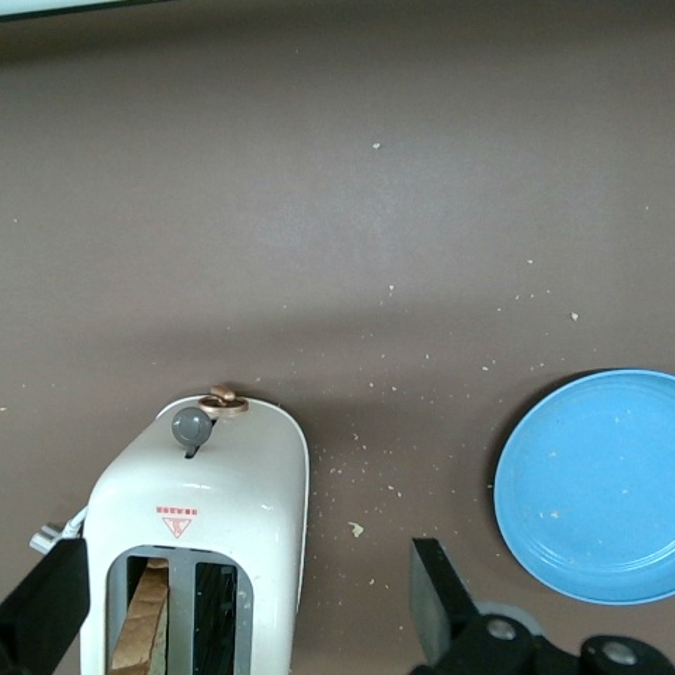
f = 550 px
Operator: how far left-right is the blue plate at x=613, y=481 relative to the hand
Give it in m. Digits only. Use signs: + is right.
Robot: 0.282
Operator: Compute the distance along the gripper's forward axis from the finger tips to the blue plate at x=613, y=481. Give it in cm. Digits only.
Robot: 27.9
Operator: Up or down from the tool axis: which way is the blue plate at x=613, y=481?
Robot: down
